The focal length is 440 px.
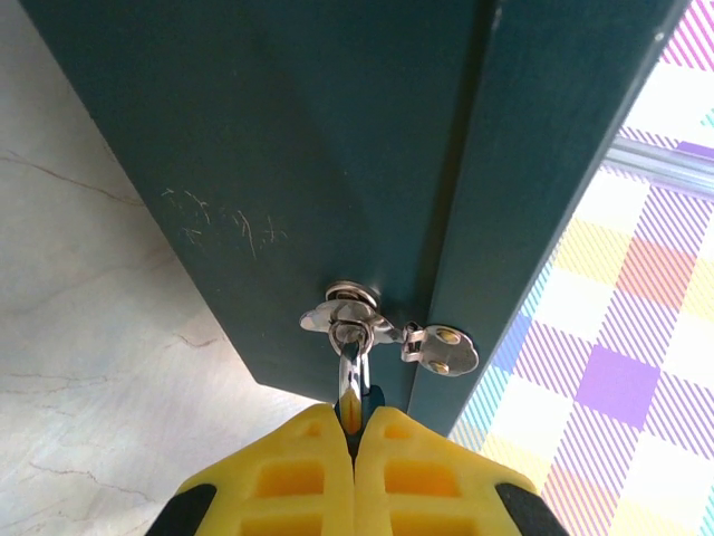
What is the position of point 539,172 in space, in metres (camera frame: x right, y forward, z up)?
(0.024, 0.055, 0.012)

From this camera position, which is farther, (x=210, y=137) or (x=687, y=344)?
(x=687, y=344)

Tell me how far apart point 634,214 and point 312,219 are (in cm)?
73.1

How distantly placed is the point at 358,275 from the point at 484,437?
0.61m

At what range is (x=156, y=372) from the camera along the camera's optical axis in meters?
0.15

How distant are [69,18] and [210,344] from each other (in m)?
0.14

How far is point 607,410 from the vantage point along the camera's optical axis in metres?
0.59

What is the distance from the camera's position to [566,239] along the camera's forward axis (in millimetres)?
670

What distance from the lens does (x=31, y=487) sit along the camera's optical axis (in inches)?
4.73

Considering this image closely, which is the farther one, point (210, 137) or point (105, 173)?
point (105, 173)

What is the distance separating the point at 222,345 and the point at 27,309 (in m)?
0.09

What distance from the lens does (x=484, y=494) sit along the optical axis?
0.06 meters

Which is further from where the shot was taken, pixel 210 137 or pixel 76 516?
pixel 76 516

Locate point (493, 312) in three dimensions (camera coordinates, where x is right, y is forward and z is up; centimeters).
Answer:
(2.6, 8.1, -0.8)

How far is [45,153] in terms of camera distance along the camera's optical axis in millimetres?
90

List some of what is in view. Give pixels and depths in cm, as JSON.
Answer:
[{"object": "metal clasp", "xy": [441, 348], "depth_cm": 9.4}, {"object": "worktop", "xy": [89, 335], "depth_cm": 11.8}]

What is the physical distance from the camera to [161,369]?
0.502 ft

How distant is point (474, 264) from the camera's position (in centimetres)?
7.2
